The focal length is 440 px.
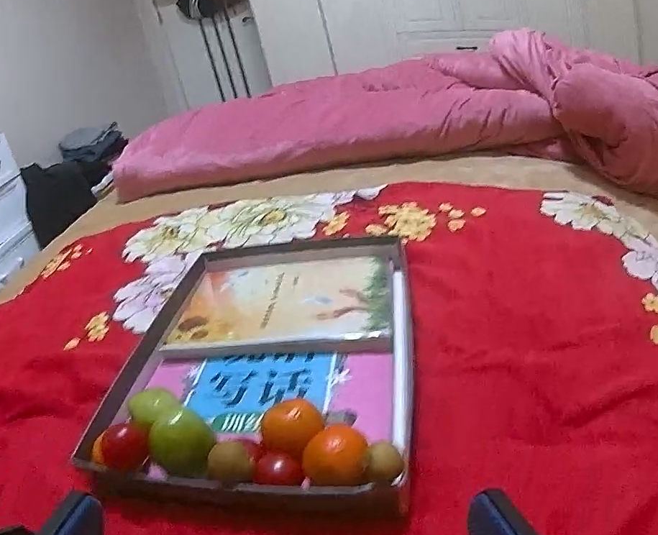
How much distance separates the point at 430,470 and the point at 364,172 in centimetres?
59.7

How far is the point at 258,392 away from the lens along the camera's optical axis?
31.9cm

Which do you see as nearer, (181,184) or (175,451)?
(175,451)

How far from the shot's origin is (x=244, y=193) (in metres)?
0.769

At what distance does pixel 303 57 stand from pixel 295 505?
8.933ft

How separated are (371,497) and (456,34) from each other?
2.707m

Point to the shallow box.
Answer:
[405, 367]

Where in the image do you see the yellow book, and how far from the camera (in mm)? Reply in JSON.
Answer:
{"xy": [287, 302], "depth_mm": 410}

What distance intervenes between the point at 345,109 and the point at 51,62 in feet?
7.110

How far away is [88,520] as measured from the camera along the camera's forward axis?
3.20 inches

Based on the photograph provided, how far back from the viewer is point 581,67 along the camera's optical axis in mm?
561

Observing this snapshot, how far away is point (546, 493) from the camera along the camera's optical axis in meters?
0.206

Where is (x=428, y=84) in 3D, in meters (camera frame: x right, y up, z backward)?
(0.275, 0.511, -1.121)

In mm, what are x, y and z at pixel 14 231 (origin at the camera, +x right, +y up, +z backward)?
(-1153, 199, -1352)

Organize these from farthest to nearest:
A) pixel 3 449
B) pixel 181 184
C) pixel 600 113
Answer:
pixel 181 184 → pixel 600 113 → pixel 3 449

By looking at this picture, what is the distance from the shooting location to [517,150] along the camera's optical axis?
30.63 inches

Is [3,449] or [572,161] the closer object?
[3,449]

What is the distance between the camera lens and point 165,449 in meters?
0.232

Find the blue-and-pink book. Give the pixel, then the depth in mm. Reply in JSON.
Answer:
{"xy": [265, 385], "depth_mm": 325}

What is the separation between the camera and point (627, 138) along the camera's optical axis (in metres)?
0.520
